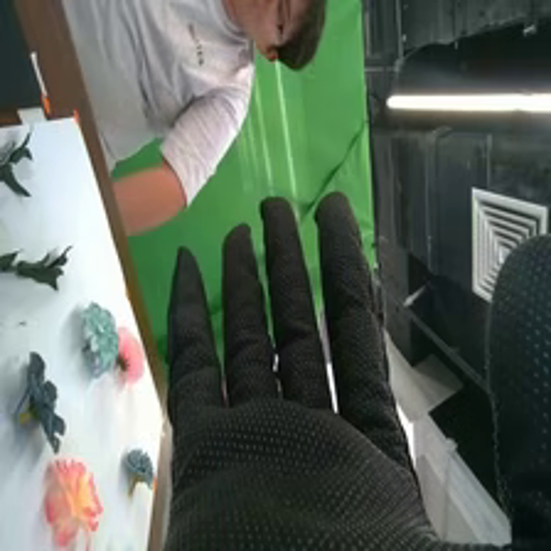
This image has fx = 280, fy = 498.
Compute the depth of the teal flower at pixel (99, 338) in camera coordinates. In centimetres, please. Approximately 28.1 cm.
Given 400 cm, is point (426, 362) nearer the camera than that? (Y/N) Y
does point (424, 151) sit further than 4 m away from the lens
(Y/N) N
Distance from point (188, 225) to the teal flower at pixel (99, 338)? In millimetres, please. That's roughly 968 mm.
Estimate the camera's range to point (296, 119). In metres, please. Its depth is about 1.469 m.
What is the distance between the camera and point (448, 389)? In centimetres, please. About 291.4 cm.
